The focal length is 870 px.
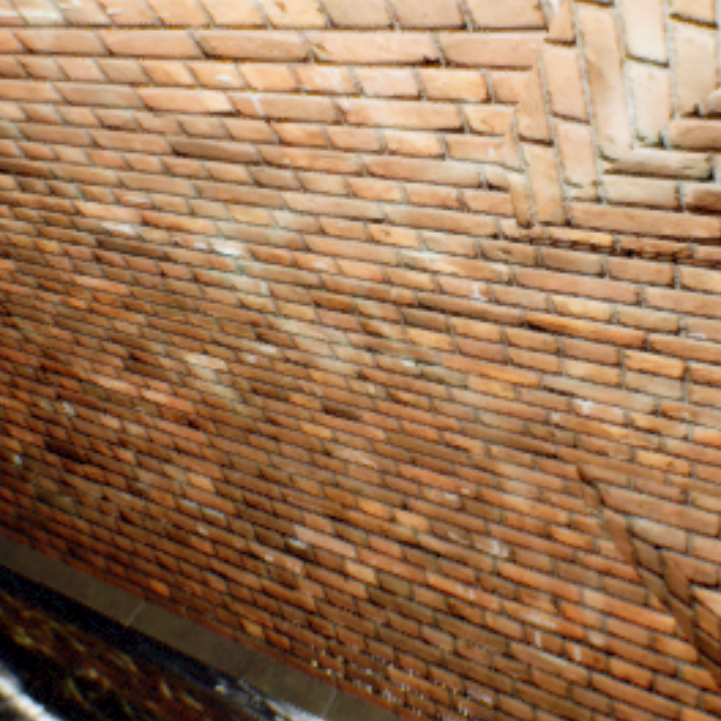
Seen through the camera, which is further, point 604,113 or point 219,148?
point 219,148

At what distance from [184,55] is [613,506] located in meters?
1.64

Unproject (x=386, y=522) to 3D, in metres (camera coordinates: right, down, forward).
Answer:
(0.11, 0.57, 3.27)

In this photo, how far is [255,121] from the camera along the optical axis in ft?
6.74

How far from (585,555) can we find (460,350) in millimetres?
847

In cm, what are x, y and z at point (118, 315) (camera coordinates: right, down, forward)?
(-87, -19, 332)

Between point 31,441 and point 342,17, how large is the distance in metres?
3.55

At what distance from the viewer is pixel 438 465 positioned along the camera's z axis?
2.86 meters

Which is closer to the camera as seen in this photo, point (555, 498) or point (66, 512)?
point (555, 498)

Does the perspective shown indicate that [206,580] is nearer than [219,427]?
No

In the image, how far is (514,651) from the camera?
3.29 metres

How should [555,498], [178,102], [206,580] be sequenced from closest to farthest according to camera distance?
[178,102]
[555,498]
[206,580]

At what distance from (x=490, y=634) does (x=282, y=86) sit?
2.24 m

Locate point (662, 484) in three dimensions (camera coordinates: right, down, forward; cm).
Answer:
(81, 32, 230)

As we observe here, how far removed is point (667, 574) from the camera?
2517 mm

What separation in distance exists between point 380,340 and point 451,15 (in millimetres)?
1184

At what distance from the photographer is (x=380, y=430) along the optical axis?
290cm

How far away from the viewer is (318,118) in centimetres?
193

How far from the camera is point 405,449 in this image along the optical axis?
9.52 feet

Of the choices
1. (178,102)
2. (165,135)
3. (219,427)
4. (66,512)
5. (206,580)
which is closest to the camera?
(178,102)

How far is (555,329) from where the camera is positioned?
209 cm

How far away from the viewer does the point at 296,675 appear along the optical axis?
171 inches

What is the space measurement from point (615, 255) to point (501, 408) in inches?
30.3
